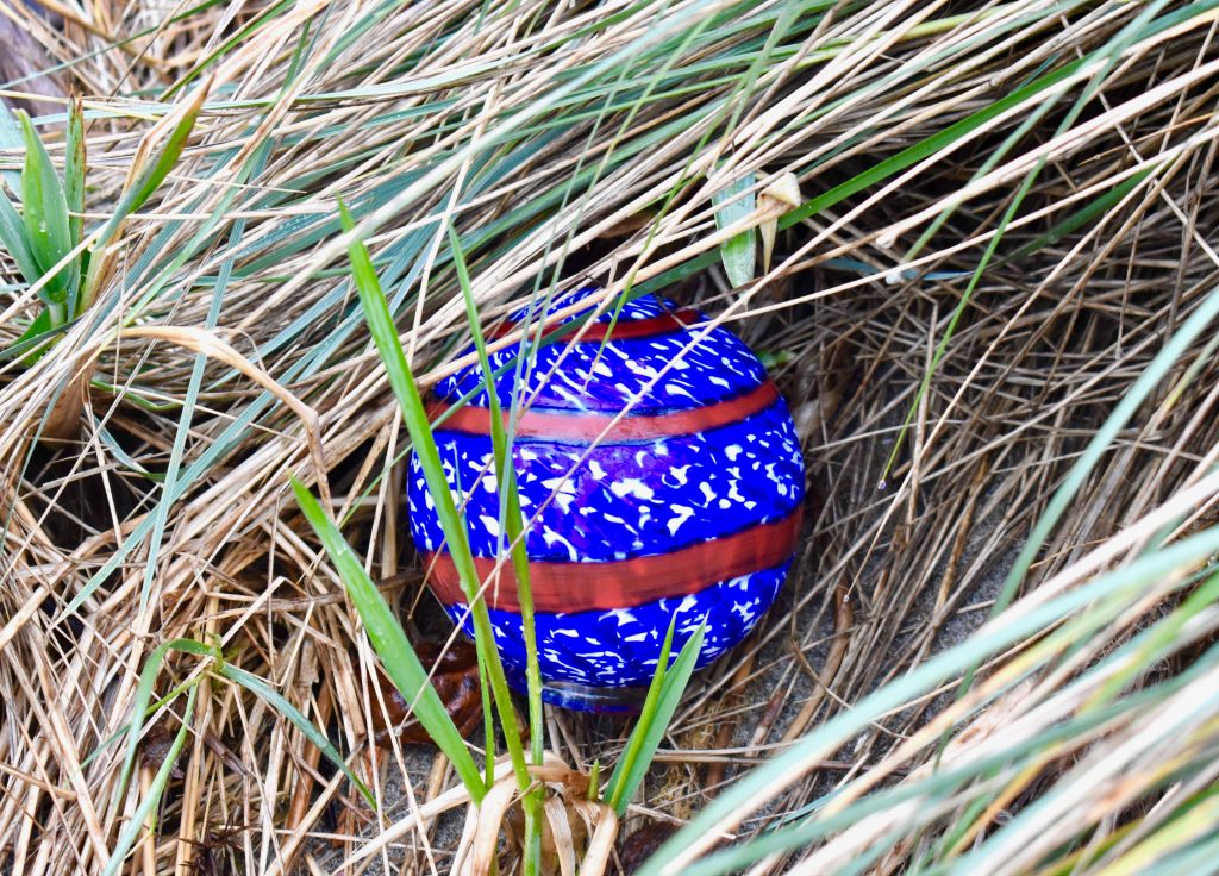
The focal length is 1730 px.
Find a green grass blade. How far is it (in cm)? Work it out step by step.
Location: (437, 485)
Edge pixels: (344, 207), (529, 782)
Size in pixels = √((529 − 344)² + (782 − 207)²) = 604 px
True size ≈ 12.6 cm
Depth = focal length × true size / size in pixels = 1730 × 12.6 / 604 = 36.1 cm
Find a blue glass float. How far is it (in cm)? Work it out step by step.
Location: (619, 495)
Edge pixels: (557, 704), (677, 312)
Size in pixels = √((677 − 557)² + (704 − 312)²) = 410 px
True size ≈ 10.3 cm
Depth = focal length × true size / size in pixels = 1730 × 10.3 / 410 = 43.5 cm
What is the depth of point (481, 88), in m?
0.451
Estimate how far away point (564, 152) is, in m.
0.478
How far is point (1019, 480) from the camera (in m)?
0.484
